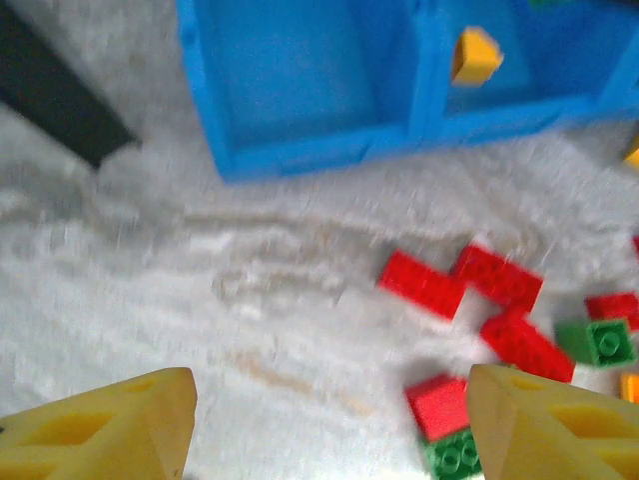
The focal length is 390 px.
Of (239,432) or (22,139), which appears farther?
(22,139)

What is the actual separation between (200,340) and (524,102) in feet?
1.16

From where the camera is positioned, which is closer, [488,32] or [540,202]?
[540,202]

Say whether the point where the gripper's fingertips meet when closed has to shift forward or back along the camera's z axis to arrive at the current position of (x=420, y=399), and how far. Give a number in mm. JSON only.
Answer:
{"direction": "forward", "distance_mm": 189}

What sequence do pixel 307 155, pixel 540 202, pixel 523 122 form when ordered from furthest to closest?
pixel 540 202 > pixel 523 122 > pixel 307 155

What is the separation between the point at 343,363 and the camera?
31.1 centimetres

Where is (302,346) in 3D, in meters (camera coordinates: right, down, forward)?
(-0.018, 0.084, 0.312)

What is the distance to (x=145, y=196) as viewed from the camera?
0.32m

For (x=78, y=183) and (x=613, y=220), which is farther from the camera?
(x=613, y=220)

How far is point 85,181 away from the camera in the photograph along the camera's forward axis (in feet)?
1.06

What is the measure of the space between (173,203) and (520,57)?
0.34 metres

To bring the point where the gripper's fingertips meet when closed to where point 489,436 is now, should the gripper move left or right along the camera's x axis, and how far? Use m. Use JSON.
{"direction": "right", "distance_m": 0.034}

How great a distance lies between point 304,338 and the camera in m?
0.31

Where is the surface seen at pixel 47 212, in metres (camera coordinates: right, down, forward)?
(-0.226, -0.023, 0.317)

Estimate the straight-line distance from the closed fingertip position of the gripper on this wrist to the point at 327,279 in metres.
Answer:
0.23

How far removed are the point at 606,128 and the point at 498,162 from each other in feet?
0.38

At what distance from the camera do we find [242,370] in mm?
305

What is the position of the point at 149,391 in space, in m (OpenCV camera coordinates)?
(-0.034, 0.029, 0.076)

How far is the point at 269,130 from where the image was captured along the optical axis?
337 millimetres

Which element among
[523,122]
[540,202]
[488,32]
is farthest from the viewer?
[488,32]

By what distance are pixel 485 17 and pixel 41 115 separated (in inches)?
15.02

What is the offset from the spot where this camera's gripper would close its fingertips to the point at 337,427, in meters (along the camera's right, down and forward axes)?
(0.009, 0.110, 0.210)

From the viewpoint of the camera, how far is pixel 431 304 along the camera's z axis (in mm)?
305

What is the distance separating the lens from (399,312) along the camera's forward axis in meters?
0.32

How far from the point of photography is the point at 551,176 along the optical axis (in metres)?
0.35

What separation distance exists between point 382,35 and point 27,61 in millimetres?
233

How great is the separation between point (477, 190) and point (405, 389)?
180mm
